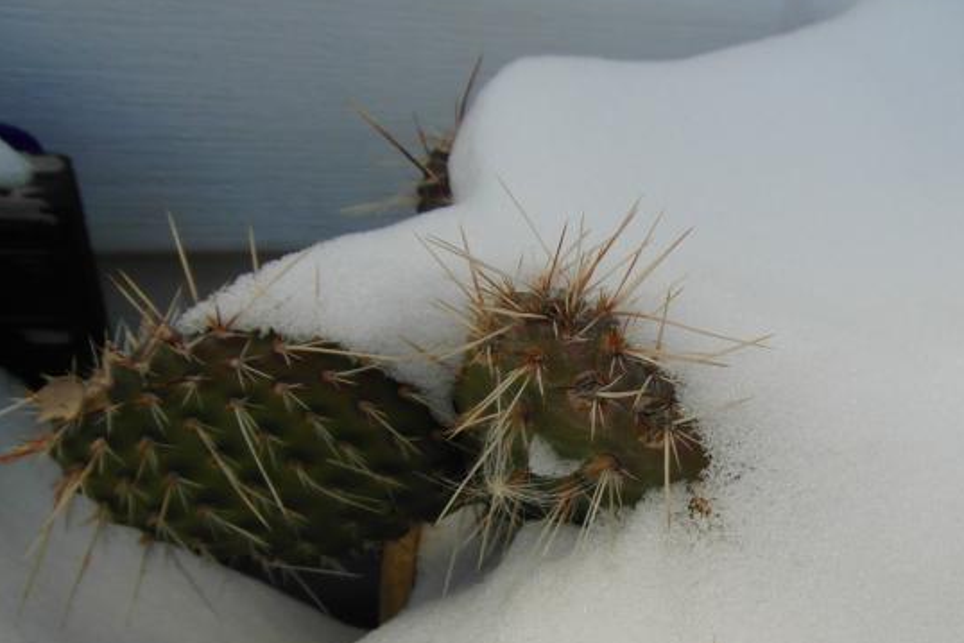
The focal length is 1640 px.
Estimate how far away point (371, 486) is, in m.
0.419
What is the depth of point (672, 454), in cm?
38.1
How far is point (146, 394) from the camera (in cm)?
38.8
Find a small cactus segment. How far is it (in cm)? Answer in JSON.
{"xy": [249, 446], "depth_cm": 39.6}
